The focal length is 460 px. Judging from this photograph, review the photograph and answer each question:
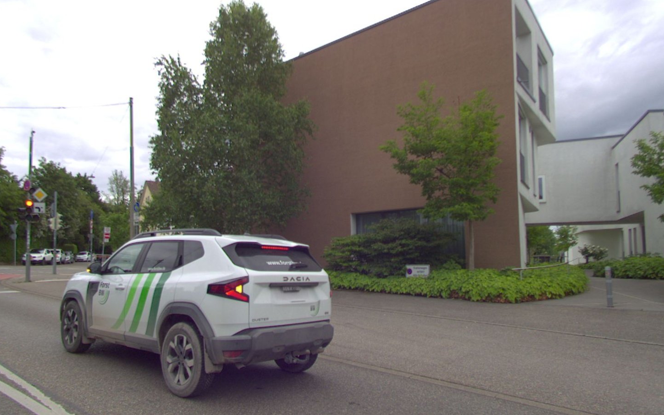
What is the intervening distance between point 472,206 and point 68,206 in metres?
52.6

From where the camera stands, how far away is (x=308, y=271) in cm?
385

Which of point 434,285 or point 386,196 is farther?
point 386,196

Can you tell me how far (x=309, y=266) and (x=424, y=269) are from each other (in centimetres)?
1054

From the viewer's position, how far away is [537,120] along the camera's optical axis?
62.1ft

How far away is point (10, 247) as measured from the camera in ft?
135

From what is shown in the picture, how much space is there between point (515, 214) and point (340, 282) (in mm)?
12175

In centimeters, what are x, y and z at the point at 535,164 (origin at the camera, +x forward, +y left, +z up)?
(2003, -839, 169)

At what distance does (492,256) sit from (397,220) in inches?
124

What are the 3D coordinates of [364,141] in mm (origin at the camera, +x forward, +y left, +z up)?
(18637, -1255, 2570)

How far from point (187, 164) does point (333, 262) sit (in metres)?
12.8

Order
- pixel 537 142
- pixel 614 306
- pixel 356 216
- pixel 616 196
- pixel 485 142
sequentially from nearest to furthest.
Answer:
1. pixel 614 306
2. pixel 485 142
3. pixel 356 216
4. pixel 537 142
5. pixel 616 196

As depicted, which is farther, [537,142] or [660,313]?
[537,142]

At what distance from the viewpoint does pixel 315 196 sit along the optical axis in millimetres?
19981

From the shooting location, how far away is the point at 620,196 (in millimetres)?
26913

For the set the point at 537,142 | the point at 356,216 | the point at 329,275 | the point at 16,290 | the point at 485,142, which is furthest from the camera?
the point at 537,142

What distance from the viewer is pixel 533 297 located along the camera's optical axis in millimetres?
12269

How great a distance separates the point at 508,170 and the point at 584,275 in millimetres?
3807

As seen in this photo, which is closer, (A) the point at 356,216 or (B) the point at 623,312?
(B) the point at 623,312

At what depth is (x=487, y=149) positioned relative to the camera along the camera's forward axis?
13850mm

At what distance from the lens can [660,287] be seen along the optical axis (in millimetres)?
13974

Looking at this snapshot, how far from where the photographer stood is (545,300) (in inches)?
484

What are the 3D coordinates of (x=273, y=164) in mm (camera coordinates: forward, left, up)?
(19359, 2488, 1770)
